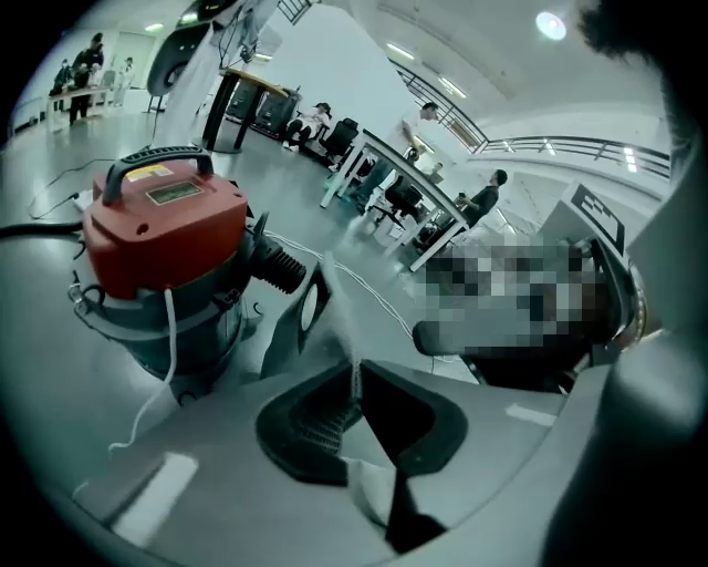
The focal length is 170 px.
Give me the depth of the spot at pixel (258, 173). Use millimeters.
Maybe 1197 millimeters.
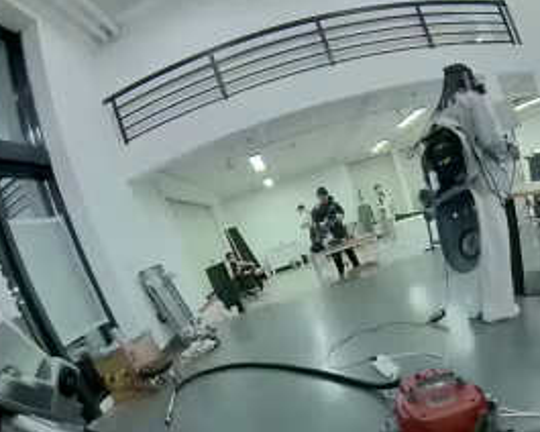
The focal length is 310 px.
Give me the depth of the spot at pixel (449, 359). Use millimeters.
Maybe 1309 millimeters.
